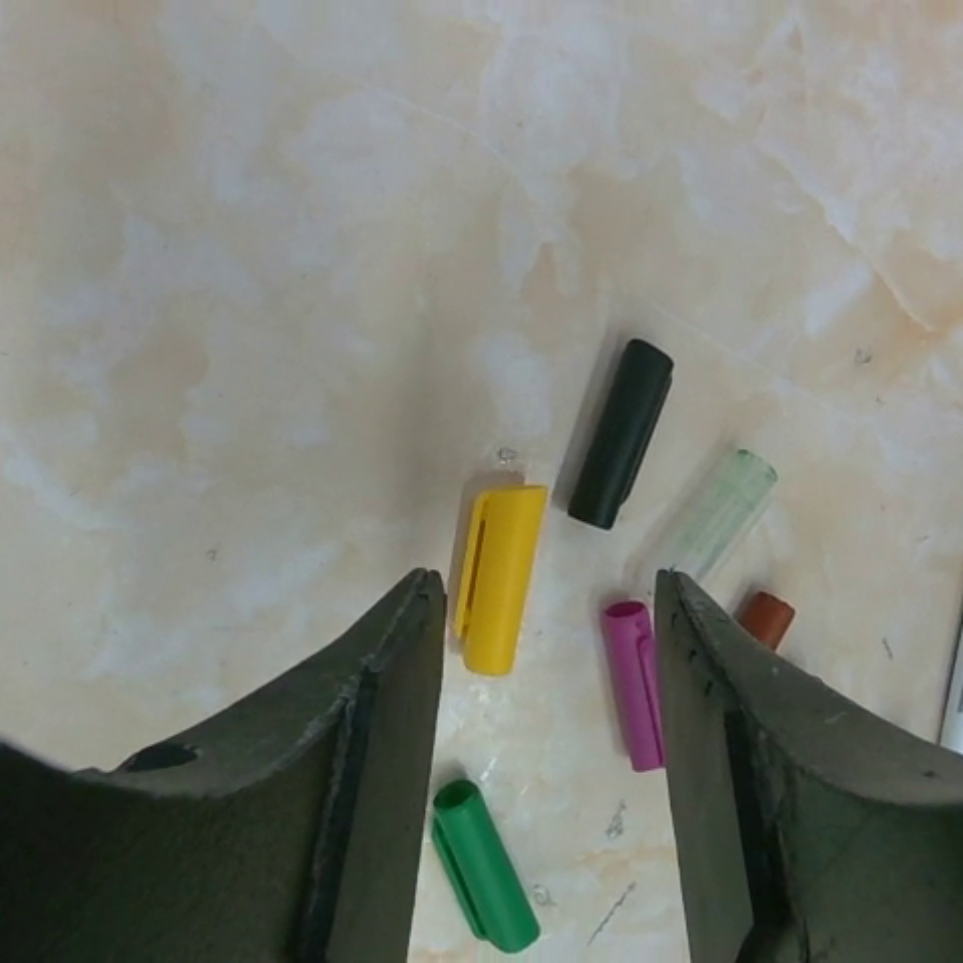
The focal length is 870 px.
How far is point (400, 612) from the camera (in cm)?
11.8
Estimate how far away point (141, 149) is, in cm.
15.5
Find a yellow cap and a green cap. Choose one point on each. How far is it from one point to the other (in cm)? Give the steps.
Yellow cap: pixel (506, 516), depth: about 18.3 cm
Green cap: pixel (466, 833), depth: about 19.0 cm
Difference in the image plane: about 7.1 cm
Depth difference = 19.0 - 18.3 = 0.7 cm
Straight-line distance = sqrt(difference in the image plane^2 + depth difference^2) = sqrt(7.1^2 + 0.7^2) = 7.1 cm
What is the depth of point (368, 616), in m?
0.12
